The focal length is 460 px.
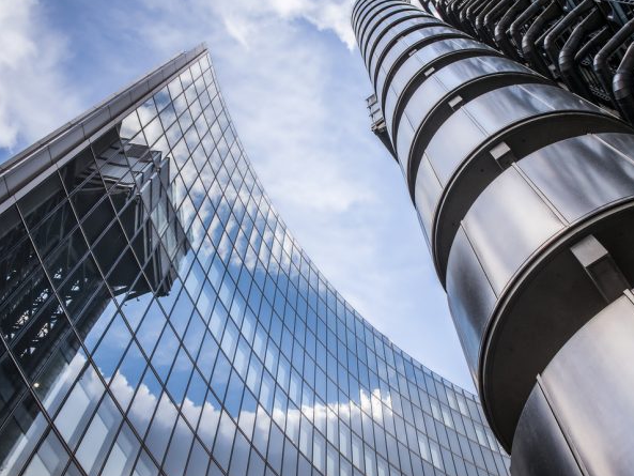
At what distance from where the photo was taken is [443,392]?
160ft

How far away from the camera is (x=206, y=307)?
22.8m

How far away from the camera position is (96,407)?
13552 millimetres

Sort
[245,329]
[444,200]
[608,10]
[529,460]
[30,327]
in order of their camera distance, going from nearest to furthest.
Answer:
[529,460]
[444,200]
[30,327]
[608,10]
[245,329]

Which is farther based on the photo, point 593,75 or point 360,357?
point 360,357

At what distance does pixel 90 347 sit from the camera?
14.3 metres

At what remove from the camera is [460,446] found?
40.1 meters

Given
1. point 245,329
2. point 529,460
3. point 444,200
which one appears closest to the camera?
point 529,460

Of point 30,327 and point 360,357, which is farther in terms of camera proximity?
point 360,357

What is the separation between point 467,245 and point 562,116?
3620 mm

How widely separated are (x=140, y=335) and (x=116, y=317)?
1300 mm

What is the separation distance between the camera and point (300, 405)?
89.9ft

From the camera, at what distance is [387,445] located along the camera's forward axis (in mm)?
32421

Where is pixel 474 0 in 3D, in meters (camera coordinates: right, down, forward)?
(9.51, -14.34, 28.04)

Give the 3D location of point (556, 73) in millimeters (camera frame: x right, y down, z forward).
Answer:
(9912, -6805, 19086)

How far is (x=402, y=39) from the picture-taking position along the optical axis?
1996 centimetres

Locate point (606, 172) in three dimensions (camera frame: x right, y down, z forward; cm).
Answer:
(451, -101, 714)

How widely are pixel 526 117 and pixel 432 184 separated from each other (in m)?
2.47

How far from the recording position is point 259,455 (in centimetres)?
2076

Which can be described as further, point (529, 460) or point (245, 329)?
point (245, 329)

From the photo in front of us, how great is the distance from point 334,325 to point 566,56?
29.6 m

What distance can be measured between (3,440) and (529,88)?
1463cm

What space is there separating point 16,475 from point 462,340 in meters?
10.3
